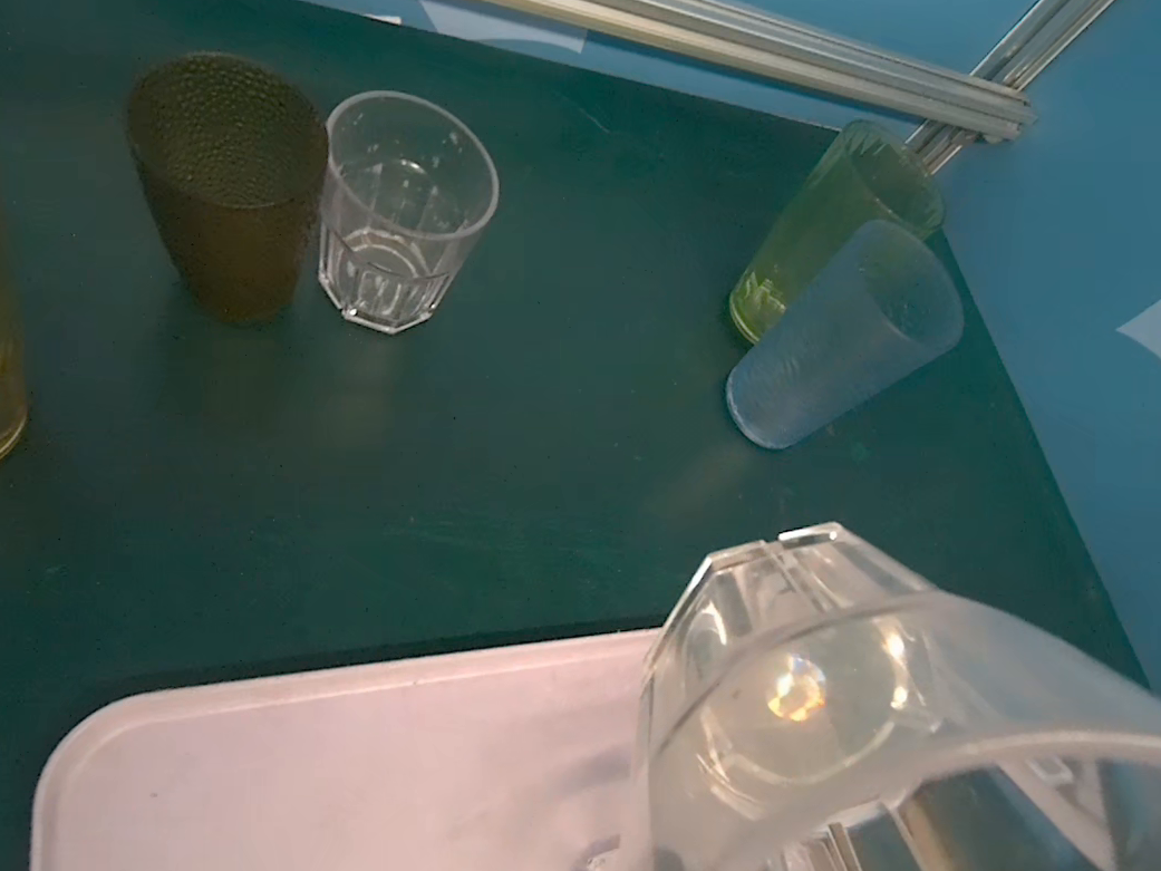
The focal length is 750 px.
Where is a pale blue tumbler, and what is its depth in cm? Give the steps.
Pixel: (872, 321)
Opposite edges: (794, 300), (883, 389)
Span in pixels = sqrt((883 - 794)^2 + (389 - 300)^2) = 126 px
True span: about 7.2 cm
Distance from the camera = focal length * true span / span in pixels = 750 * 7.2 / 126 = 42.9 cm
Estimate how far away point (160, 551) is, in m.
0.324
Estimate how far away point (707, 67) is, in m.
0.639
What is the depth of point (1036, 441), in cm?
67.8
